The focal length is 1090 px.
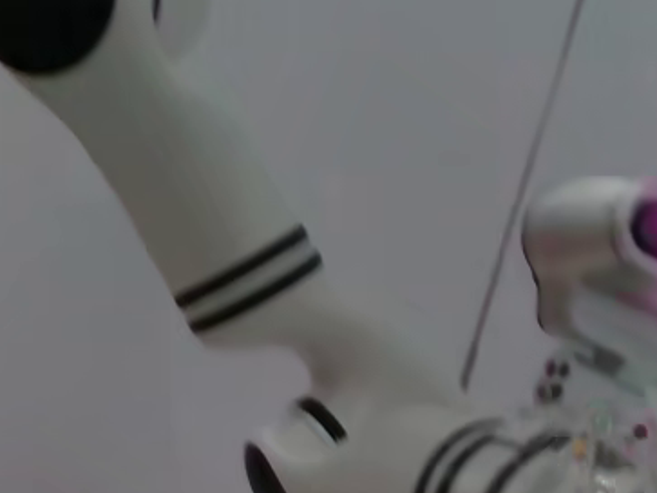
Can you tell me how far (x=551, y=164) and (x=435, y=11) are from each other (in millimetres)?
128

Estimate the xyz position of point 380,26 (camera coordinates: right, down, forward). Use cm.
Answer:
(3.5, -14.8, 74.1)

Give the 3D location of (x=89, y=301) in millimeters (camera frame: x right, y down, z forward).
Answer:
(-164, 38, 746)

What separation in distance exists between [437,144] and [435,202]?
0.039 m

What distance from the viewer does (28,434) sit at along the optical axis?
0.749 meters

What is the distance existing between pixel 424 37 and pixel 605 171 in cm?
15.1

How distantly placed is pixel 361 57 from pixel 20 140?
0.782ft

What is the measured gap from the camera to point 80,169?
0.744 m

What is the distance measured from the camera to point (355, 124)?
0.742m

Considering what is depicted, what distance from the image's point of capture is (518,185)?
0.745 meters

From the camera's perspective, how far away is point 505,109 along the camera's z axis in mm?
742

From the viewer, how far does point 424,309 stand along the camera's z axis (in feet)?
2.450

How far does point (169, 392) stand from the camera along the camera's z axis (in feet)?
2.453

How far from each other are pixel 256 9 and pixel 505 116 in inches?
7.18

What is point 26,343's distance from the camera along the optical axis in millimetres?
747

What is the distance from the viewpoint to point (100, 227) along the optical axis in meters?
0.744

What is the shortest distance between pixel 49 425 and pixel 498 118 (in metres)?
0.370

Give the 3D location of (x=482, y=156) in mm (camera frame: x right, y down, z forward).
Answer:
(103, -60, 743)
